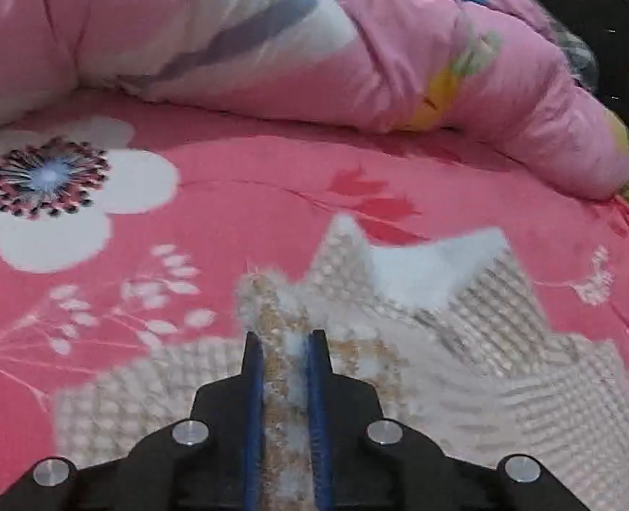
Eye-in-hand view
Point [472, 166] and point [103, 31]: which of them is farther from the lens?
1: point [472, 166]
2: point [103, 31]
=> 1
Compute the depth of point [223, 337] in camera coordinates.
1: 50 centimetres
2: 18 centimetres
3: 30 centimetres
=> 3
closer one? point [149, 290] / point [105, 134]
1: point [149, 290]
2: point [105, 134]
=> 1
